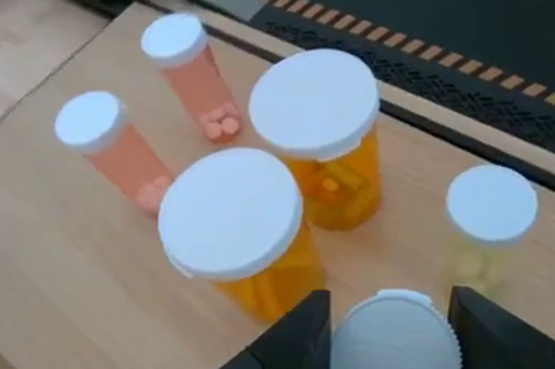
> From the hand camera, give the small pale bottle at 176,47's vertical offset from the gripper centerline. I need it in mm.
up by 56
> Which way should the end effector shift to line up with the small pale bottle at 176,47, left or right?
left
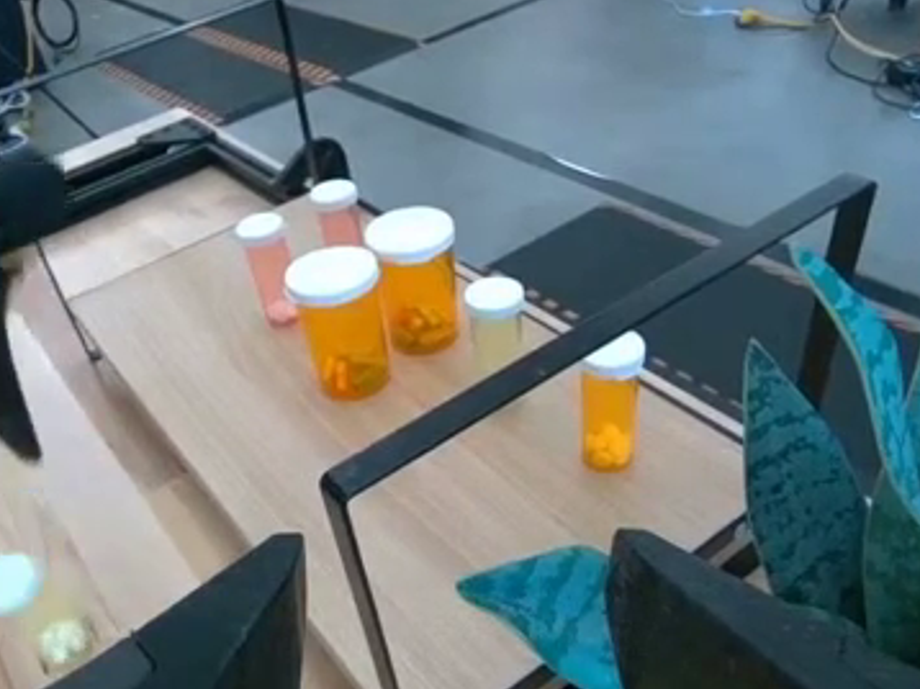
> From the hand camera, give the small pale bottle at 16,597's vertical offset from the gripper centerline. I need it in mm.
down by 134
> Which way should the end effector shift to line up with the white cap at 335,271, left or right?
left
